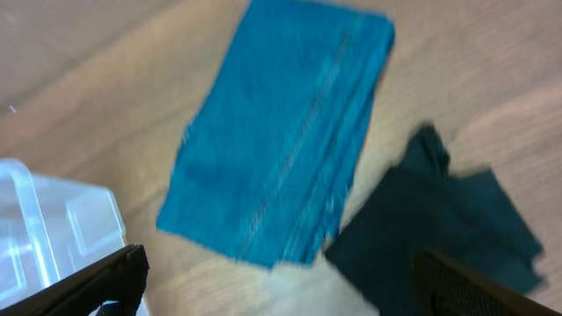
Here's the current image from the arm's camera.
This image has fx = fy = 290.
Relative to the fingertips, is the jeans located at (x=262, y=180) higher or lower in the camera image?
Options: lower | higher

higher

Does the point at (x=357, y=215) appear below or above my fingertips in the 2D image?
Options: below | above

above

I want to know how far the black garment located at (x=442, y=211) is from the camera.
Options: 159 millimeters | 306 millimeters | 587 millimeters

306 millimeters

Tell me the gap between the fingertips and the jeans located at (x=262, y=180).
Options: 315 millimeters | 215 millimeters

215 millimeters

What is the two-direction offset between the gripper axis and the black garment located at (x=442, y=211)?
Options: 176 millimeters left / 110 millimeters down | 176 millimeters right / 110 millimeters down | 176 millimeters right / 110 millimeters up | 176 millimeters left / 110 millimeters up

176 millimeters right / 110 millimeters down

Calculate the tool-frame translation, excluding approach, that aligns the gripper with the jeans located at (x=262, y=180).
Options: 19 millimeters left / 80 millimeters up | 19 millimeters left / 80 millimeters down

19 millimeters left / 80 millimeters down

